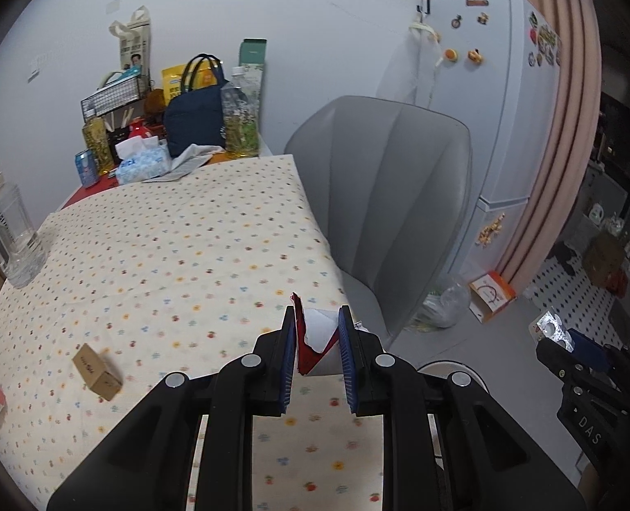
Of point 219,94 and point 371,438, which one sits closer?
point 371,438

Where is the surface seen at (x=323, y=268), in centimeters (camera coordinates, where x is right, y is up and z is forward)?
(1.0, -1.5, 28.8)

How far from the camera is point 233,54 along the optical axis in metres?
0.675

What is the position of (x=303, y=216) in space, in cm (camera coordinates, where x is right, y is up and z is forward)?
(-1.7, 5.9, 37.4)

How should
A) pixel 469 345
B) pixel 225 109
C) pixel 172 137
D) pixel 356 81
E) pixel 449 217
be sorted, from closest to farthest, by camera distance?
pixel 449 217 → pixel 225 109 → pixel 172 137 → pixel 356 81 → pixel 469 345

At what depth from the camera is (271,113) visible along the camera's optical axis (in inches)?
34.61

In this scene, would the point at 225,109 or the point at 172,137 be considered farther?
the point at 172,137

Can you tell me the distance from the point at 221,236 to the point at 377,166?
0.404 meters

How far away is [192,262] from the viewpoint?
0.941 feet

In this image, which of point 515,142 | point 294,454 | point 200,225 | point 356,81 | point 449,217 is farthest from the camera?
point 356,81

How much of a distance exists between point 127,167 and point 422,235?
67.1 cm

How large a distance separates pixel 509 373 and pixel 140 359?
4.336 feet

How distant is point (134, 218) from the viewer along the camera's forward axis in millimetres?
365

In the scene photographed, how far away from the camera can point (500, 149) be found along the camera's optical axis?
645 millimetres

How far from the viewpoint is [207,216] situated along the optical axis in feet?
1.200

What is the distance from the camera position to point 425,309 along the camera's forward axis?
0.951 m

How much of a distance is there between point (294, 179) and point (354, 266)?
0.309 meters

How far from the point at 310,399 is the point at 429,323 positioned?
3.186 feet

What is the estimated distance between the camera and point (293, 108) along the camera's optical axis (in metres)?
0.892

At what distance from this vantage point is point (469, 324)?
3.436 feet

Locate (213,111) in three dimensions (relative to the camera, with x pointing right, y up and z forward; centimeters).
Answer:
(-26.0, 36.7, 53.0)

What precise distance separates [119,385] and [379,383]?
0.756 feet
